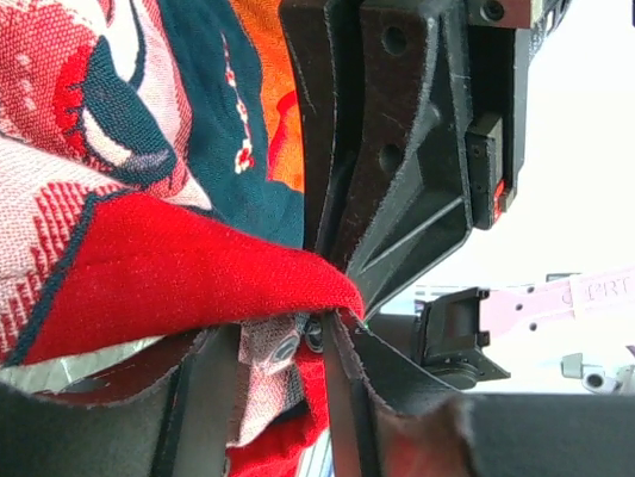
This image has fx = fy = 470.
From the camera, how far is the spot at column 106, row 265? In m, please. ~0.109 meters
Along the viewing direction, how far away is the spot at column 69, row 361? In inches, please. ~6.9 inches
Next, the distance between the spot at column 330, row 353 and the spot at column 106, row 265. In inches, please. ~2.3 inches
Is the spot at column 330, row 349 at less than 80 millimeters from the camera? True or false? false
